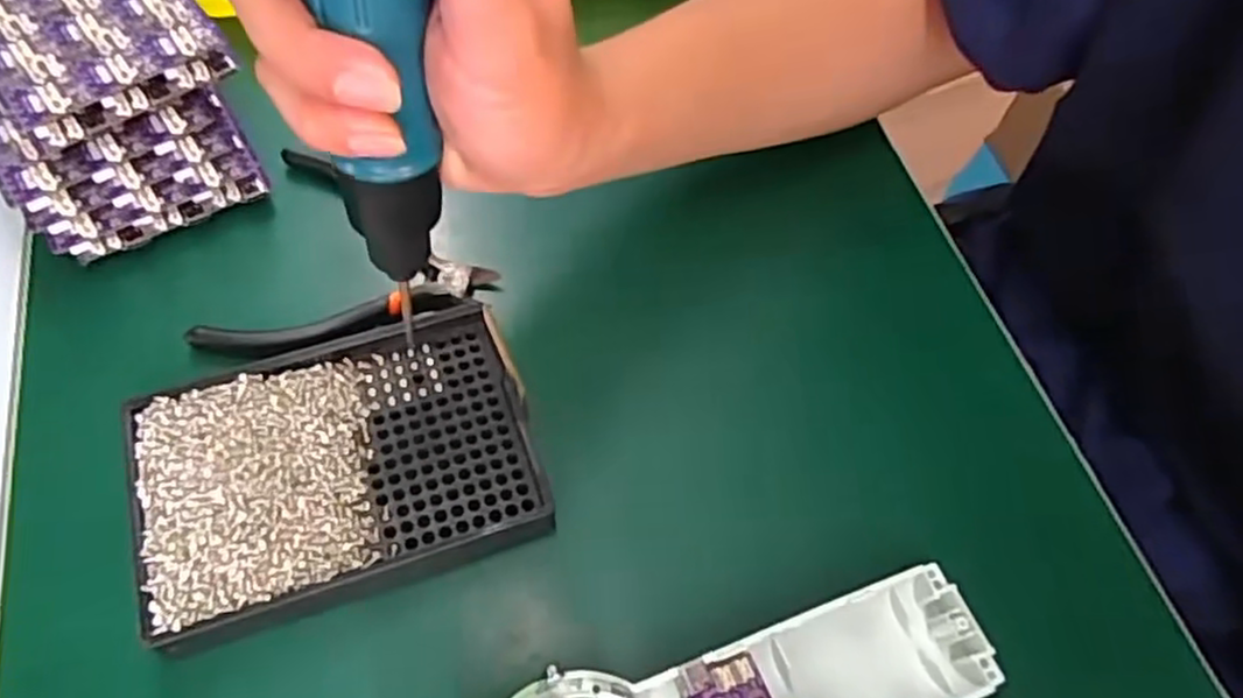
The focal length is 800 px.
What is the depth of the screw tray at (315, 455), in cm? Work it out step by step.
Opposite edges: (134, 533), (526, 411)
Physical size ~ 14.8 cm
Size in pixels = sqrt((526 - 134)**2 + (533 - 411)**2) = 411 px
Depth = focal length * physical size / size in pixels = 800 * 14.8 / 411 = 28.8 cm
